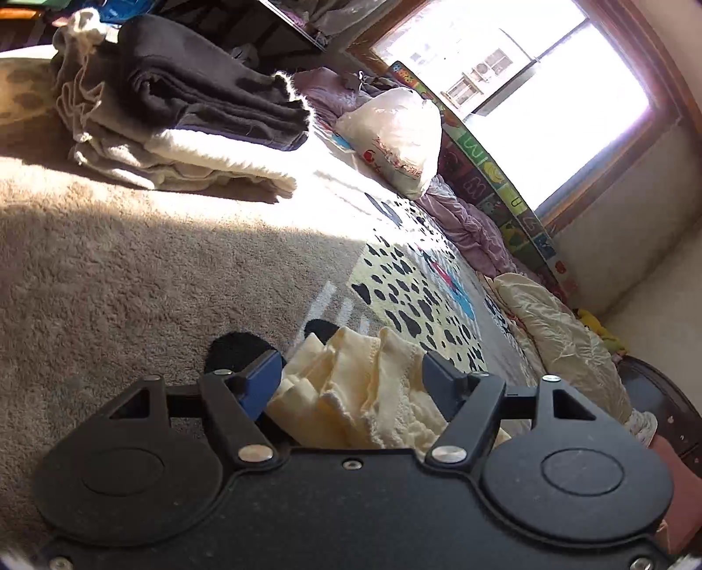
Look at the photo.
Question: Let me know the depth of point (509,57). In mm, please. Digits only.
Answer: 1315

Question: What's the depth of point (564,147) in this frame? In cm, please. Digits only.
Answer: 146.4

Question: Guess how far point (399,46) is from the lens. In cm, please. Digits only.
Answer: 140.7

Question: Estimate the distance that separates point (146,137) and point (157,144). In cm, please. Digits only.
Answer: 1.0

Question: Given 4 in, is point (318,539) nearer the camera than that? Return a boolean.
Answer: true

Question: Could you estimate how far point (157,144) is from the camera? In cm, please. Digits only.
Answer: 17.7

